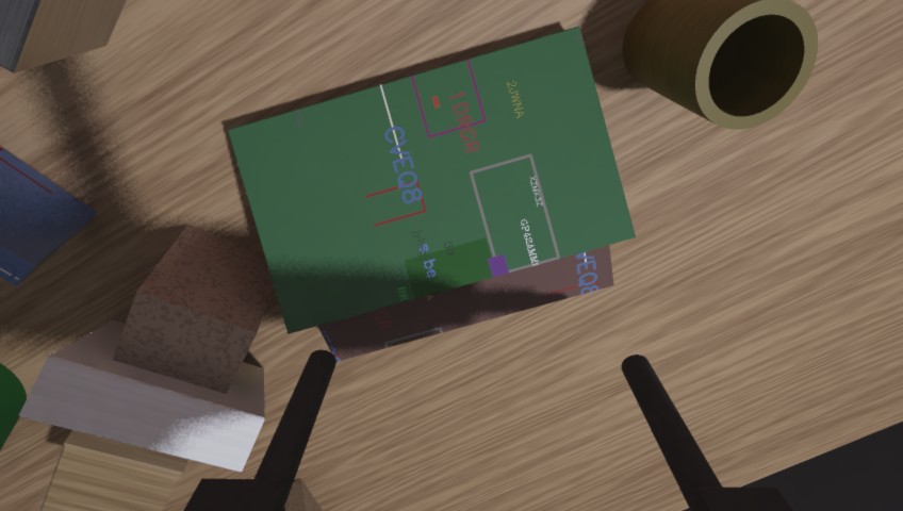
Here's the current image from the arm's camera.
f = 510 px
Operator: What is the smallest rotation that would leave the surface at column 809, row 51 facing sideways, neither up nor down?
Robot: 88 degrees.
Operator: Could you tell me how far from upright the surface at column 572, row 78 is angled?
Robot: 62 degrees.
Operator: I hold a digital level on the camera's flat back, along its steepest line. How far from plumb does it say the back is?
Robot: 59 degrees.
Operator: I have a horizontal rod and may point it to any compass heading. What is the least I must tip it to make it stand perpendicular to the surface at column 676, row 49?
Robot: 1 degree.
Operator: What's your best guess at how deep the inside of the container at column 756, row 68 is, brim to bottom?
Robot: 6 centimeters.
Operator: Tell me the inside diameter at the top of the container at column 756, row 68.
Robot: 3 centimeters.
